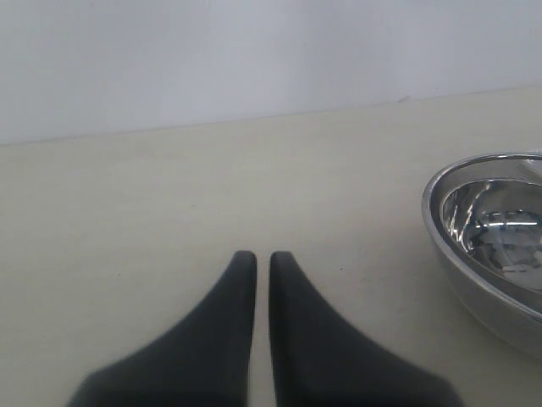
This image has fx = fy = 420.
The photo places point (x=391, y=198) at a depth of 481 millimetres.
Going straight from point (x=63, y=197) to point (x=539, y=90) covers 778 millimetres.
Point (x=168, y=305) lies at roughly 367 millimetres from the camera.
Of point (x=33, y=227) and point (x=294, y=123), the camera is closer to point (x=33, y=227).
